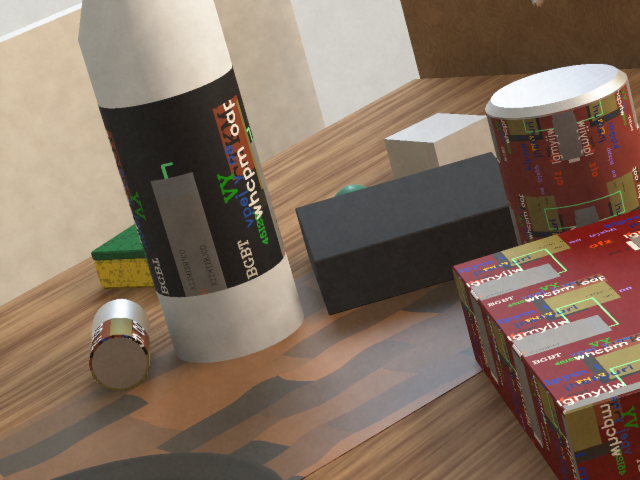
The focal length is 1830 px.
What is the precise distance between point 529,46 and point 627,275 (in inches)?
25.19

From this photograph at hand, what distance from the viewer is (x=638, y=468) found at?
2.348ft

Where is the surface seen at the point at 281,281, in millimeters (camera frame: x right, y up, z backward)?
(-21, -23, -1011)

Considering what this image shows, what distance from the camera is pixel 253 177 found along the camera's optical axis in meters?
0.99

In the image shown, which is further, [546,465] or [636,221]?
[636,221]

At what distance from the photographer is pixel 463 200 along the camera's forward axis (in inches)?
41.36

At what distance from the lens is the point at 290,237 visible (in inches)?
46.77

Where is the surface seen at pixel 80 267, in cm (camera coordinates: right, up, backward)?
(-16.4, -1.9, -125.0)

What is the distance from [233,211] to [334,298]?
8.4cm

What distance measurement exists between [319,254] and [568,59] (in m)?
0.46

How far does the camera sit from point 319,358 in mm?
971

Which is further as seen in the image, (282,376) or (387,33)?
(387,33)

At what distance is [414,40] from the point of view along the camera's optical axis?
151.7 cm

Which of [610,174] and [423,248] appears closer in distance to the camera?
[610,174]

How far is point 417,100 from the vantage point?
56.60 inches

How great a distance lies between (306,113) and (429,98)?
0.19m

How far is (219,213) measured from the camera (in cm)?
98.1
